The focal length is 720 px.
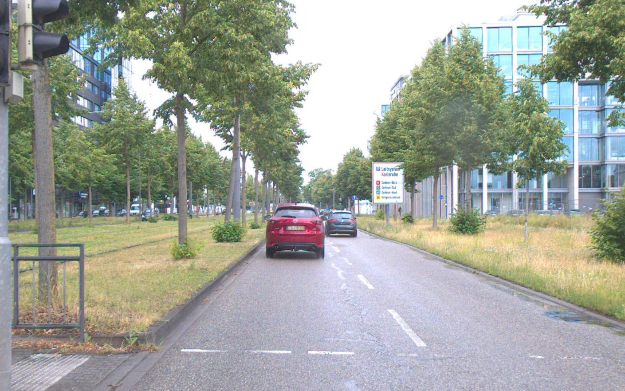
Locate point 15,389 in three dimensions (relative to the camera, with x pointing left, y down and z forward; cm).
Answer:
(241, 149, 578)

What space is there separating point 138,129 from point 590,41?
45283 millimetres

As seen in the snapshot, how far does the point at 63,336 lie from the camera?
300 inches

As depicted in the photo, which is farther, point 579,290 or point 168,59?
point 168,59

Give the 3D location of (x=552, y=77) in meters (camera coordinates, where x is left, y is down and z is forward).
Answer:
(-6.02, -2.82, 18.04)

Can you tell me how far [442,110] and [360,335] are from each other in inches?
1215

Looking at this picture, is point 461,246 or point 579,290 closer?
point 579,290

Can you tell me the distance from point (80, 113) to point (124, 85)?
764 inches

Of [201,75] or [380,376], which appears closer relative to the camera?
[380,376]

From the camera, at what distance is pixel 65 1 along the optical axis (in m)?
5.70

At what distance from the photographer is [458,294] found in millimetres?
13240

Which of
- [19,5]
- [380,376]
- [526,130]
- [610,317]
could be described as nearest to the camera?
[19,5]

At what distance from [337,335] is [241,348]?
134 centimetres

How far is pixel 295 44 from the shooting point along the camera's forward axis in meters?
20.1

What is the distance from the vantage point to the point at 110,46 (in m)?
15.5

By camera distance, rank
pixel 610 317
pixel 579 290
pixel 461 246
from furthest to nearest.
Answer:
pixel 461 246 → pixel 579 290 → pixel 610 317

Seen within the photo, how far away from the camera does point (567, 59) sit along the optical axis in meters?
17.9

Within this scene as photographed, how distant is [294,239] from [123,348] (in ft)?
45.0

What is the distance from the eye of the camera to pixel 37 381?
606cm

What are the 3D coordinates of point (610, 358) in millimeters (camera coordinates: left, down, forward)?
(-3143, 1643, 7534)

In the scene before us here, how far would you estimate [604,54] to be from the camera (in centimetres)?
1999

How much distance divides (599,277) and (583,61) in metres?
6.97

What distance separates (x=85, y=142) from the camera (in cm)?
4758
